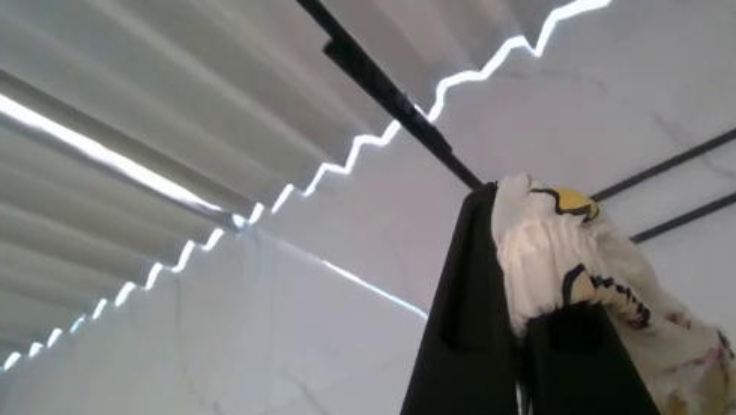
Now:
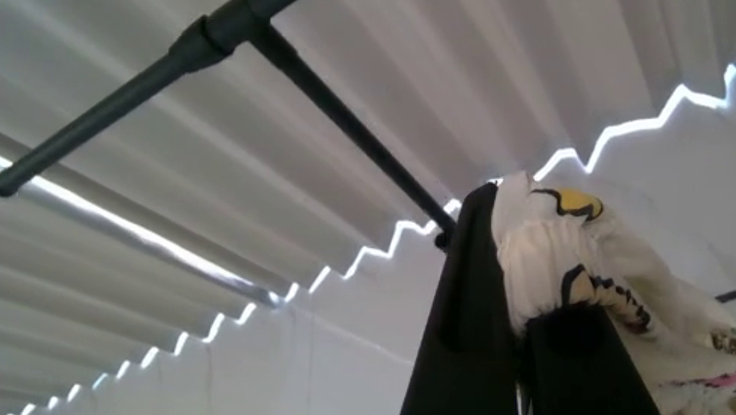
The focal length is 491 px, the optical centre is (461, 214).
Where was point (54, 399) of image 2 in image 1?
[35, 345]
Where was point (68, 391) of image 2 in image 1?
[48, 336]
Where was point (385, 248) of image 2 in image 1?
[343, 164]
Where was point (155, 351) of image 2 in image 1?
[130, 286]
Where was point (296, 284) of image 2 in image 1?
[260, 205]
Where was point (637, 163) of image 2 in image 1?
[587, 48]
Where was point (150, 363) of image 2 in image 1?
[125, 299]
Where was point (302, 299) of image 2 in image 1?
[265, 221]
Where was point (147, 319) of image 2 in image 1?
[120, 250]
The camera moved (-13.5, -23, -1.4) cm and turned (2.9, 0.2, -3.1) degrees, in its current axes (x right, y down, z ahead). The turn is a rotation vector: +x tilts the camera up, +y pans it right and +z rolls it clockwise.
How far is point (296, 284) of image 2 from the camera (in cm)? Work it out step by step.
In image 1: (260, 205)
Lens distortion: small
Corrected for the turn = (260, 205) rotated by (-2.9, -0.2, 3.1) degrees = (258, 219)
Disparity in y = 219 - 284 = -65 px
Pixels from centre = 219 - 214 = 5 px
Depth = (focal length * move down - pixels from centre * move ahead) / disparity = (491 * (-23) - 5 * (-1.4)) / (-65) = (-11293 - (-7)) / (-65) = -11286 / (-65) = 173.6 cm
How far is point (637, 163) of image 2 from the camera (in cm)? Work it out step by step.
In image 1: (587, 48)
Lens distortion: small
Corrected for the turn = (587, 48) rotated by (-2.9, -0.2, 3.1) degrees = (591, 82)
Disparity in y = 82 - 163 = -81 px
Pixels from centre = 82 - 214 = -132 px
Depth = (focal length * move down - pixels from centre * move ahead) / disparity = (491 * (-23) - (-132) * (-1.4)) / (-81) = (-11293 - 184.8) / (-81) = -11477.8 / (-81) = 141.7 cm
